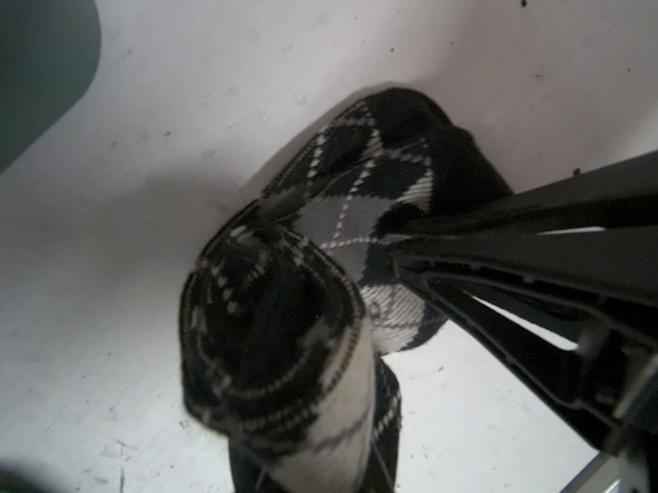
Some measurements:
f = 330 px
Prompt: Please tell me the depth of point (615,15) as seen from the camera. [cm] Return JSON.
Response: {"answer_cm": 13.3}

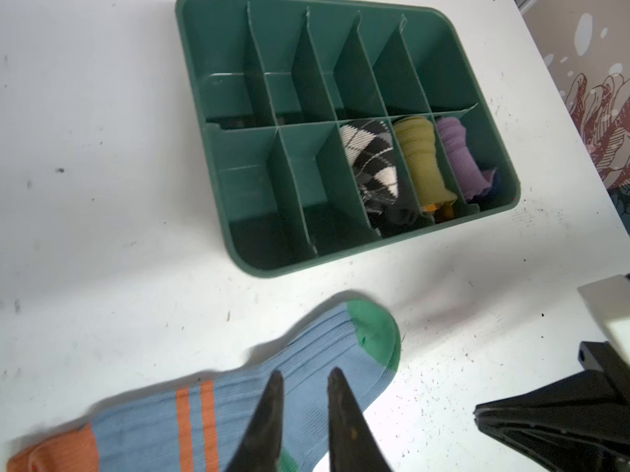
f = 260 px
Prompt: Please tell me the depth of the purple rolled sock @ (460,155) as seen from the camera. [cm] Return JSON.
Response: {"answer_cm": 28.4}

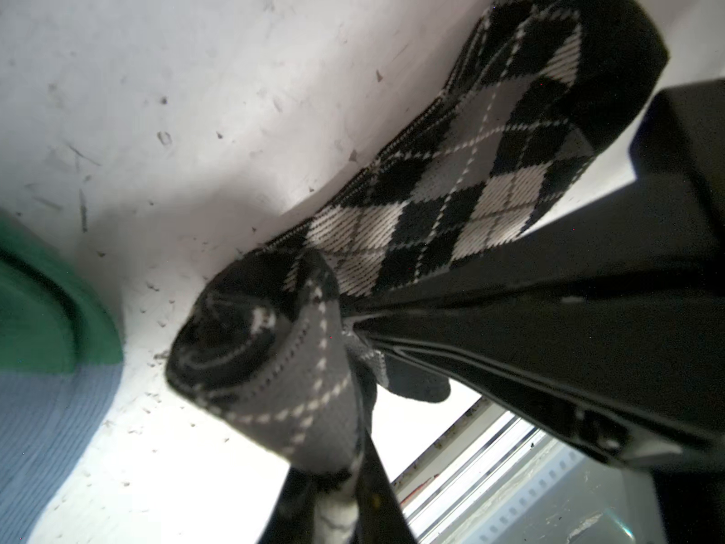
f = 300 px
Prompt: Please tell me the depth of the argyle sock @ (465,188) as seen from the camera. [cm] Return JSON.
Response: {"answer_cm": 11.9}

